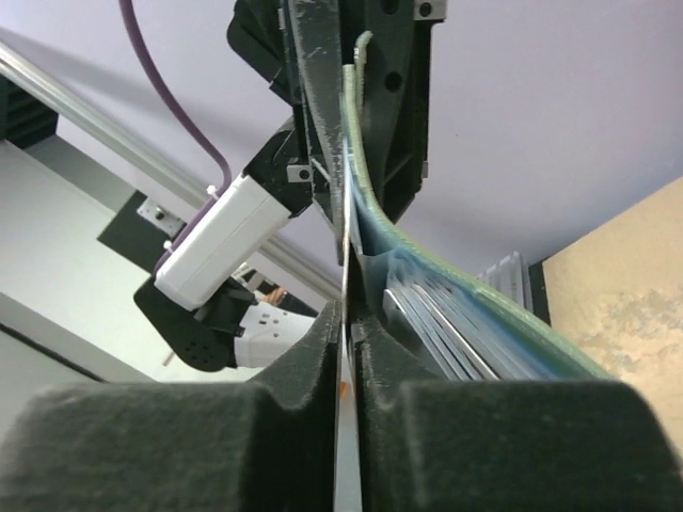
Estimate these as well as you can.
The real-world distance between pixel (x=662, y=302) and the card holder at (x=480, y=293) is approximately 43.2 centimetres.
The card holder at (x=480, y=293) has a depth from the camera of 10.6 centimetres.
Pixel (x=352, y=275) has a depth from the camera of 13.5 centimetres.
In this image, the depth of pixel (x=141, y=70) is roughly 62.6 centimetres.
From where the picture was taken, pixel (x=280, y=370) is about 8.4 centimetres away.
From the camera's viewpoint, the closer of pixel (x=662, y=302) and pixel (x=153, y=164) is pixel (x=662, y=302).
